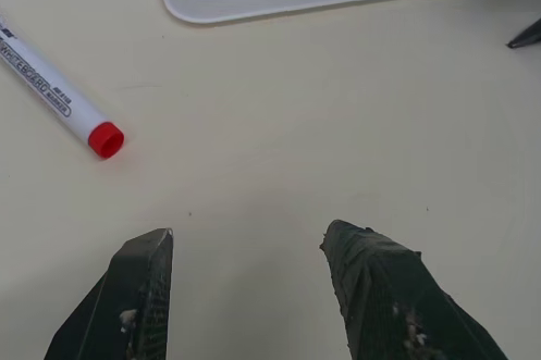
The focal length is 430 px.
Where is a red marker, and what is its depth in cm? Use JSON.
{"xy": [71, 106], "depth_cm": 16.5}
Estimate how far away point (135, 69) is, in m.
0.19
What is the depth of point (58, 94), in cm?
16.7
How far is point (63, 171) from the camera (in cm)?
16.6
